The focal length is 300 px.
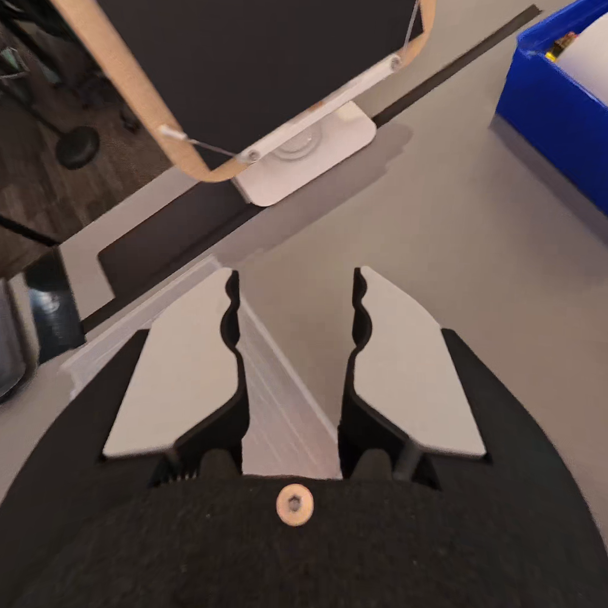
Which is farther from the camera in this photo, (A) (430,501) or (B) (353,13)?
(B) (353,13)

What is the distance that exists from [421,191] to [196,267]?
32.4cm

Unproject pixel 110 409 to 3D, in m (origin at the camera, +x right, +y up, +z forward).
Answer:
(-0.043, -0.023, 0.068)

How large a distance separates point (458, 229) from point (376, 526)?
431mm

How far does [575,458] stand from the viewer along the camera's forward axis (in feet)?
1.072

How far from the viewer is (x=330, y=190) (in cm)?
45.5

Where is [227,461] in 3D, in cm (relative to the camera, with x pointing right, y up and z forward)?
(-1.5, -3.0, 5.9)

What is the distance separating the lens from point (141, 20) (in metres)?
0.246

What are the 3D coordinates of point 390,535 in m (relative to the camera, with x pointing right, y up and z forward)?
(0.013, -0.034, 0.047)

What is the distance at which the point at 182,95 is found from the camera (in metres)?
0.283

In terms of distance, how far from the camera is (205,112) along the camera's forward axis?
297 mm

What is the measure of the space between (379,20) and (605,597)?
0.428 metres

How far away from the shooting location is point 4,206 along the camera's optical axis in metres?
1.513

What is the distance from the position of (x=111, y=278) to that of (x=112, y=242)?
6.5 centimetres

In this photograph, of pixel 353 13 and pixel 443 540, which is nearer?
pixel 443 540

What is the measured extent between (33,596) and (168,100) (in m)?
0.348

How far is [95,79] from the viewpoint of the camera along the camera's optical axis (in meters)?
1.626

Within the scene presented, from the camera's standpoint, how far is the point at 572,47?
1.071ft

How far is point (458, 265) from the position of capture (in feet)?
1.299

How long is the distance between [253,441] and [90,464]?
354 millimetres
